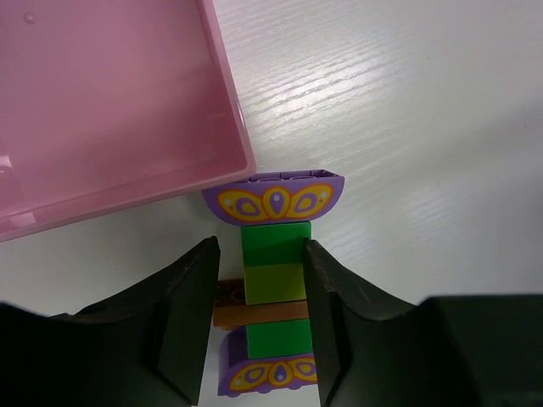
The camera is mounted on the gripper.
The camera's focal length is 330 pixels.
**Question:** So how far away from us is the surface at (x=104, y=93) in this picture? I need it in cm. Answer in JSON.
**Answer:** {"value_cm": 15.3}

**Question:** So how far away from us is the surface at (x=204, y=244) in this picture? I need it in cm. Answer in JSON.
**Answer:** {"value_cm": 13.4}

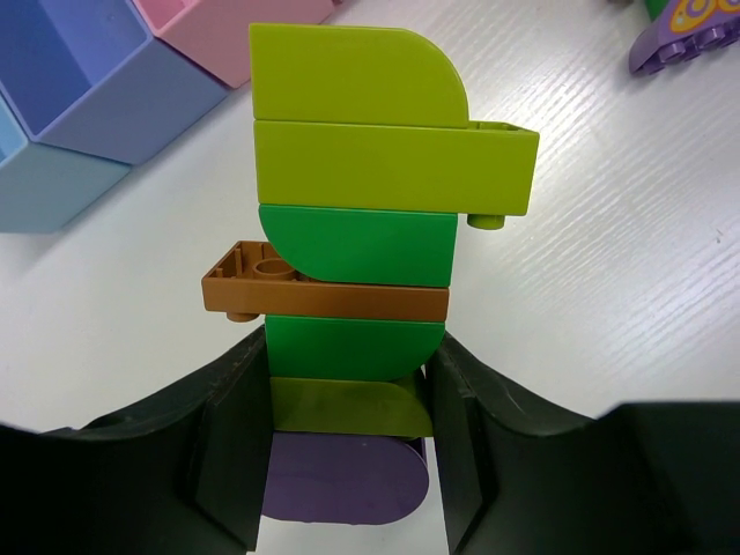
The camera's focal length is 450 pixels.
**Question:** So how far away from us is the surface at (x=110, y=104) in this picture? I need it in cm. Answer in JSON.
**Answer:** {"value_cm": 20.6}

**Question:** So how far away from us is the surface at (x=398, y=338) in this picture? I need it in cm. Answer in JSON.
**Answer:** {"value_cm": 11.9}

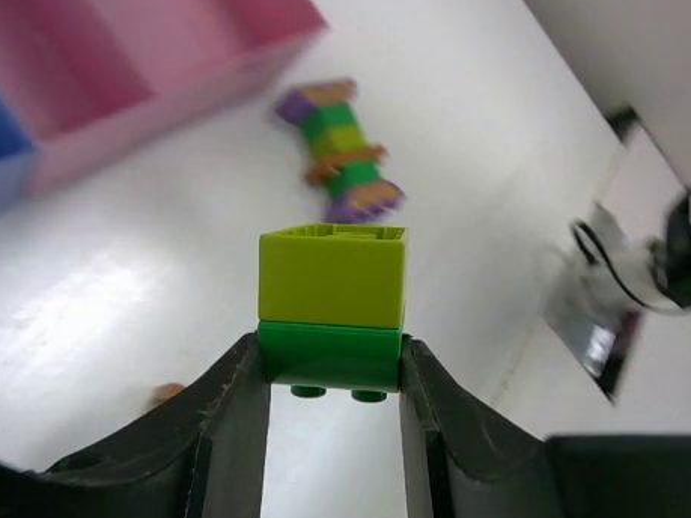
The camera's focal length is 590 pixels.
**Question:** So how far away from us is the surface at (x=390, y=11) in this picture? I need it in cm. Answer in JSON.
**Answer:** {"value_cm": 58.5}

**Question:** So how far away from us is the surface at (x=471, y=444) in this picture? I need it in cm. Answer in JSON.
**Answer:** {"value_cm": 7.8}

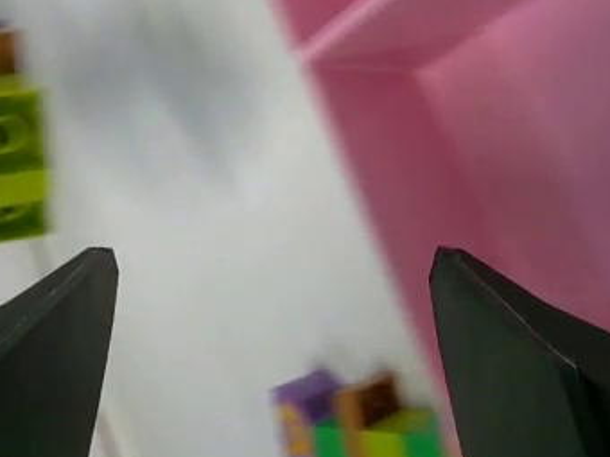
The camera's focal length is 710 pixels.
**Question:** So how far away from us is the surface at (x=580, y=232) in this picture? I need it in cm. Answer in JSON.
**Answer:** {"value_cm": 25.2}

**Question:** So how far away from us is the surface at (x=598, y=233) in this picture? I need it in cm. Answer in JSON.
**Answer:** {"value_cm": 24.8}

